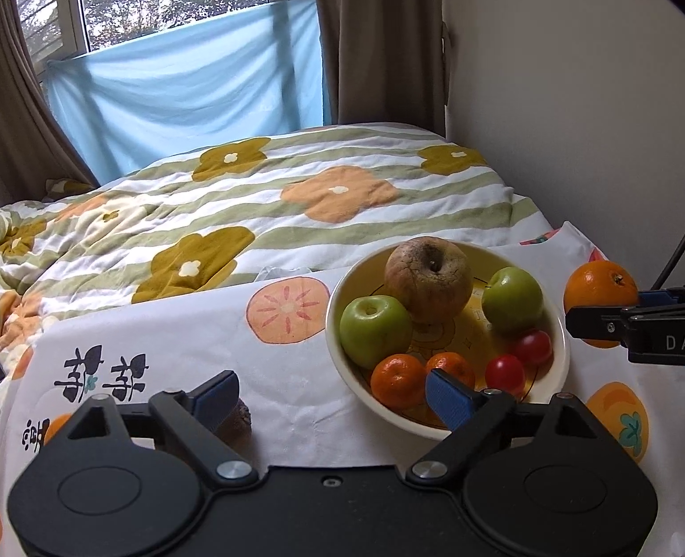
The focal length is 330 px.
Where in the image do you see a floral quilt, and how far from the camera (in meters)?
(249,205), 0.812 meters

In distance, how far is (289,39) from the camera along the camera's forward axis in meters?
1.178

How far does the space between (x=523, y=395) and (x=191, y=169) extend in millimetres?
1164

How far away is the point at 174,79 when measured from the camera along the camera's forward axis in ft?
3.737

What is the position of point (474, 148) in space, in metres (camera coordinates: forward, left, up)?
(1.194, -0.535, 0.532)

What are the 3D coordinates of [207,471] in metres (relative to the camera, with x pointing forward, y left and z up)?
(0.057, 0.029, -0.041)

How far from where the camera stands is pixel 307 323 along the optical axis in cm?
29.4

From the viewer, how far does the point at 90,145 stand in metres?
1.170

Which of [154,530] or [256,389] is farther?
[256,389]

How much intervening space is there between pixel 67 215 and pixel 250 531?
1282mm

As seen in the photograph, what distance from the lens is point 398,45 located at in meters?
1.136

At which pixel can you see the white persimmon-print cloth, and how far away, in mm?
(284, 382), 251 mm

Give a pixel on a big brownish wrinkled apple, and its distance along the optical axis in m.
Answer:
(429, 280), 0.238 m

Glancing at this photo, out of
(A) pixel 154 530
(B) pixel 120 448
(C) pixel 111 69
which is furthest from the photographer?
(C) pixel 111 69

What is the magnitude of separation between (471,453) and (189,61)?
5.258 feet

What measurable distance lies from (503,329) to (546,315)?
4.5cm

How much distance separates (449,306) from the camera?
24.1cm

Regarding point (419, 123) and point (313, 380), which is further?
point (419, 123)

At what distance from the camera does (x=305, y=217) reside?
0.751 metres

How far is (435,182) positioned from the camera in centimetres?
85.1
